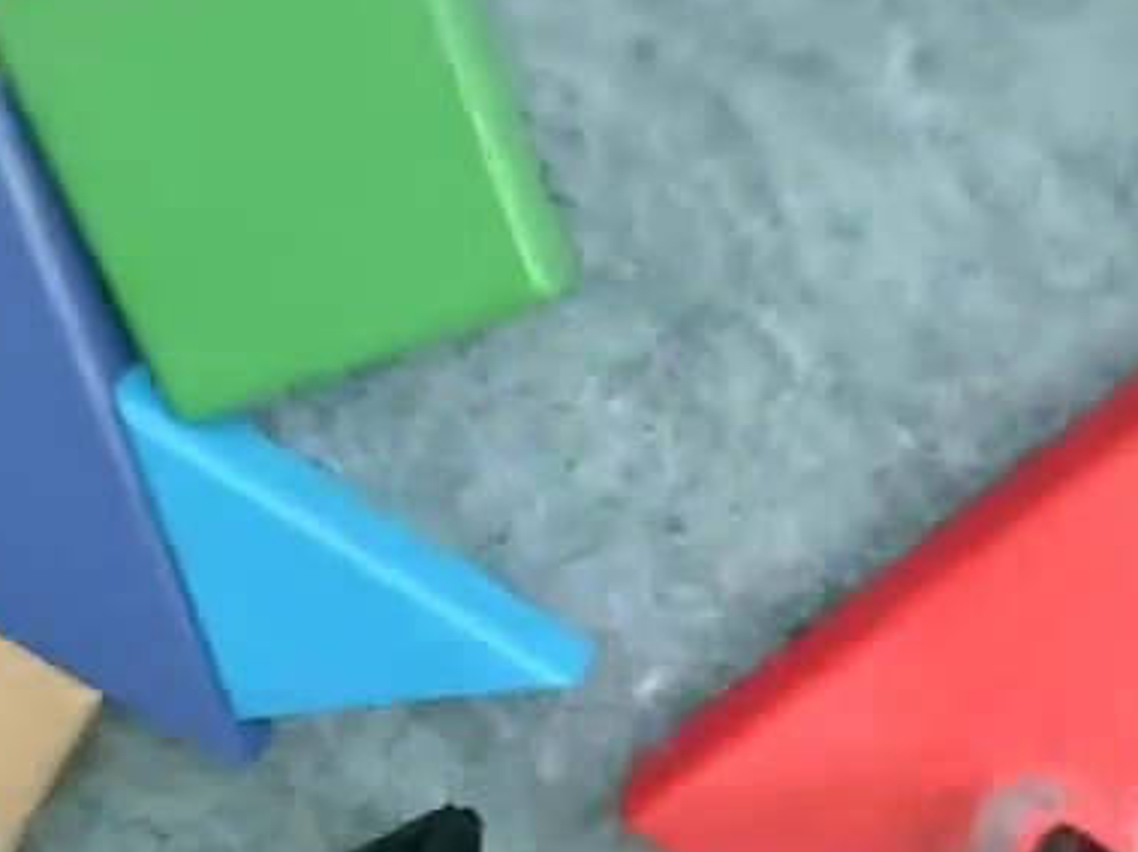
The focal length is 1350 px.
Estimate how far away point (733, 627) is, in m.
0.127
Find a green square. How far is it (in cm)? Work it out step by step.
Location: (257, 79)
Endpoints: (70, 200), (492, 56)
Apparent size = sqrt((492 - 70)^2 + (200 - 56)^2) = 446 px
Physical size ≈ 3.5 cm
Depth = focal length * physical size / apparent size = 1350 * 3.5 / 446 = 10.6 cm
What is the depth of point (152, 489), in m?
0.118
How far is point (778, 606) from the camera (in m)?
0.125
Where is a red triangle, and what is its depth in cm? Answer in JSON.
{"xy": [1013, 654], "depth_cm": 11.6}
